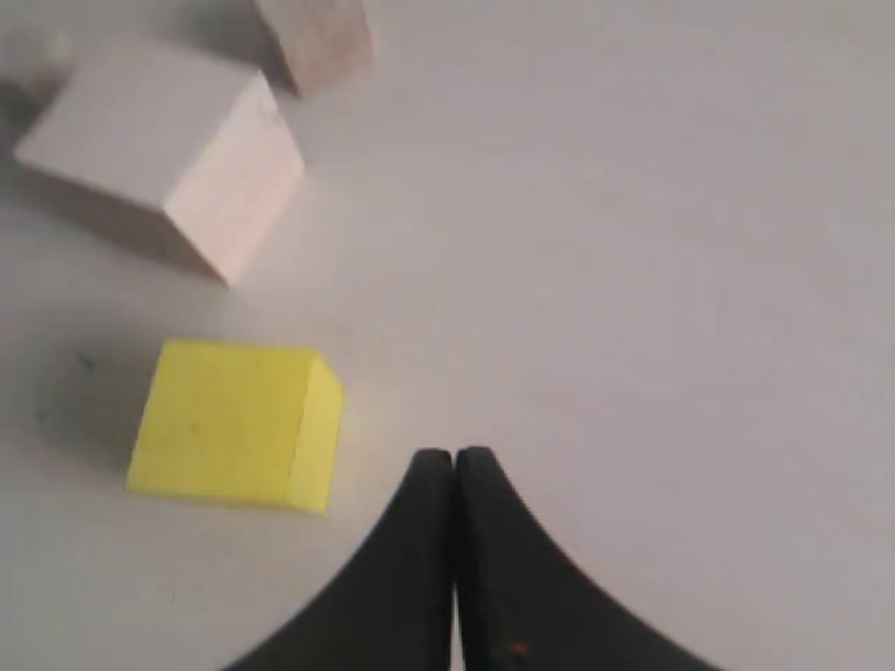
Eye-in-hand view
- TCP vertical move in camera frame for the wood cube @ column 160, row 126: Up
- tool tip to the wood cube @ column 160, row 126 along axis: 0.204 m
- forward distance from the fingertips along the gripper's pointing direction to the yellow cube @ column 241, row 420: 0.125 m
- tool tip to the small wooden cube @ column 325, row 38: 0.316 m
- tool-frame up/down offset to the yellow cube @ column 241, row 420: Down 0.054 m
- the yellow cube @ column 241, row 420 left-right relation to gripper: Left
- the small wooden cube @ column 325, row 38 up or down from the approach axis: Up
